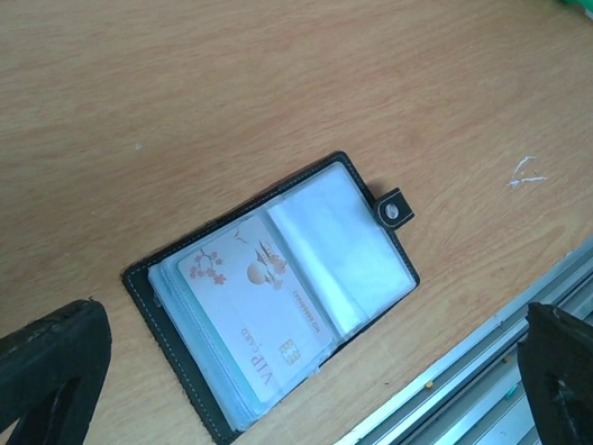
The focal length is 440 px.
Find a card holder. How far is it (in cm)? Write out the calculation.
Location: (258, 296)
Edges: (169, 360), (394, 233)
Apparent span = √((394 − 169)² + (360 − 233)²) = 258 px
Physical span ≈ 15.4 cm
Distance from the camera = focal length × physical span ÷ apparent span = 440 × 15.4 ÷ 258 = 26.3 cm
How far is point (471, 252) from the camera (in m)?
0.323
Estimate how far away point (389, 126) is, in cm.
32.2
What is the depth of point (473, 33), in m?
0.387
